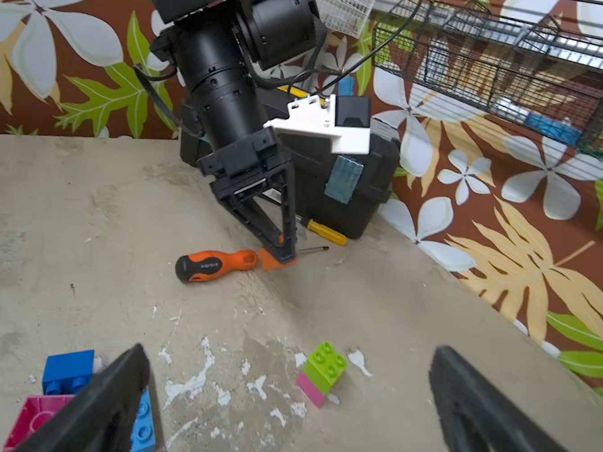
Q1. After going 20 cm forward, am I still short of the orange-handled screwdriver?
A1. yes

Q2. Does the orange-handled screwdriver lie left or right of the jaws?
A2. left

